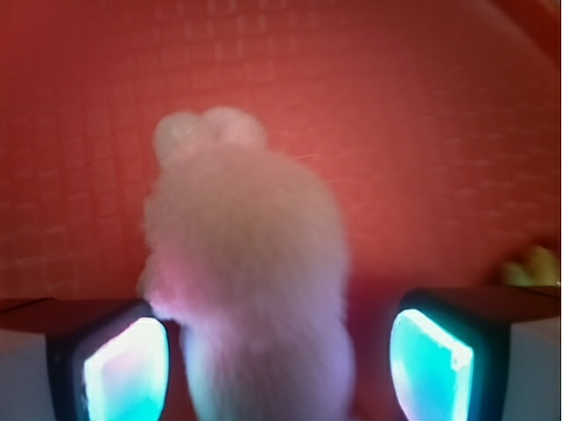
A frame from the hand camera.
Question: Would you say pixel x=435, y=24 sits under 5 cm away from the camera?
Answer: No.

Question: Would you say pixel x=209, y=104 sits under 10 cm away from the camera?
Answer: Yes.

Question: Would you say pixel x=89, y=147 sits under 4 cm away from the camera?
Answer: No.

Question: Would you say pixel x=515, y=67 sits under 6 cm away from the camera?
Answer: No.

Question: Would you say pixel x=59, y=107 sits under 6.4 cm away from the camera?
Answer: No.

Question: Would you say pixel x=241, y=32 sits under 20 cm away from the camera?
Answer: Yes.

